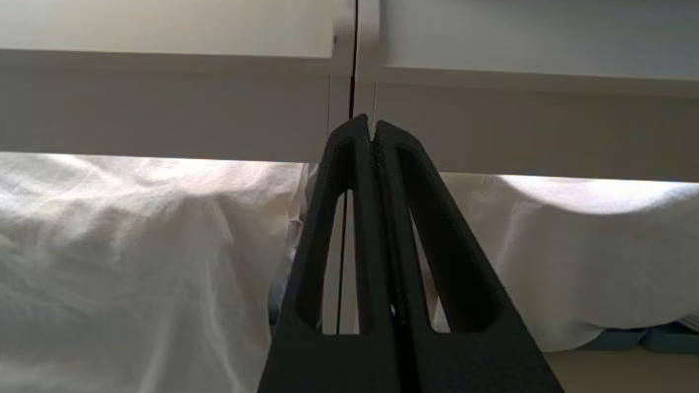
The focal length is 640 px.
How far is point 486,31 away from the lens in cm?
46.7

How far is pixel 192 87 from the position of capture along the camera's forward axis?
447 mm

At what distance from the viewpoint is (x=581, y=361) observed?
84.6 centimetres

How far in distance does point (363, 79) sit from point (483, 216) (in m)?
0.362

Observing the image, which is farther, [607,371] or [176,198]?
[607,371]

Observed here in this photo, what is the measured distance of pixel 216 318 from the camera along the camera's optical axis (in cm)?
75.1

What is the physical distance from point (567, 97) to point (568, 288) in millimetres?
376

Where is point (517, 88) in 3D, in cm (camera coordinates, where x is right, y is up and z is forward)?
(11.5, 7.4, 44.5)

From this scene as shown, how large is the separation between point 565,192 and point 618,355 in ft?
0.898

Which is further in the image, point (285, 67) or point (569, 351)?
point (569, 351)

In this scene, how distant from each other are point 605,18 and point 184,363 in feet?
1.930

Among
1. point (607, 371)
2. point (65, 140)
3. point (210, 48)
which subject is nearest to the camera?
point (210, 48)

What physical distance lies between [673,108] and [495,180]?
290mm

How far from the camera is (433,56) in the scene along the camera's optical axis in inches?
17.43

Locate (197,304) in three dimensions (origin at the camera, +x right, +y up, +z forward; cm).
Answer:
(-17.9, -12.6, 75.4)

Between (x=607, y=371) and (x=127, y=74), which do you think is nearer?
(x=127, y=74)

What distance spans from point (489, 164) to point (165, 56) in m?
0.253

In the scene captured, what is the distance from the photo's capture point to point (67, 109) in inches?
18.20

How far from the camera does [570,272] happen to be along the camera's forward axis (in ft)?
2.473

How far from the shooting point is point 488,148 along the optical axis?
1.603ft

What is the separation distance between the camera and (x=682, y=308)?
2.568ft

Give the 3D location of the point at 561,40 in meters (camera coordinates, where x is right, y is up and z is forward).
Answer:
(0.151, 0.111, 0.463)

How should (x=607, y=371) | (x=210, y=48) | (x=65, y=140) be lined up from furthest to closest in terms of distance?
(x=607, y=371) → (x=65, y=140) → (x=210, y=48)
